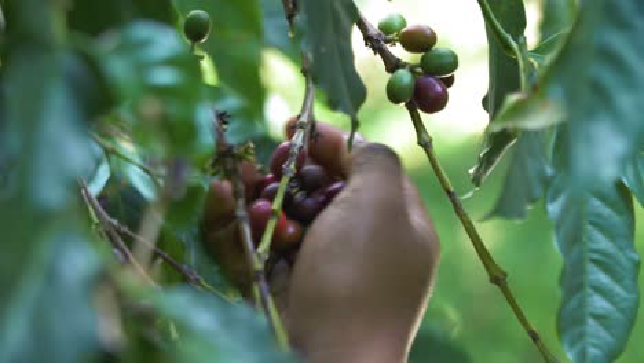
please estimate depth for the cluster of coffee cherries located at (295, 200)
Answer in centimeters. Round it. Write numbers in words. sixty-seven centimetres
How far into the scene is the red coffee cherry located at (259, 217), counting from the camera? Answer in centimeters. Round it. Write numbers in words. sixty-five centimetres
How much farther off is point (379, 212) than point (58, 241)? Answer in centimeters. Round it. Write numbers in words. twenty centimetres
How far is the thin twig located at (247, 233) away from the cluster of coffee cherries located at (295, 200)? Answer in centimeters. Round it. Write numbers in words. fourteen centimetres
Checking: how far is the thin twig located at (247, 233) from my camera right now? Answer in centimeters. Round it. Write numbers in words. fifty-three centimetres
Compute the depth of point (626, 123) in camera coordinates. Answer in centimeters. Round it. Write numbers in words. forty-six centimetres
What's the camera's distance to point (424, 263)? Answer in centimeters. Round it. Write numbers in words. sixty-five centimetres
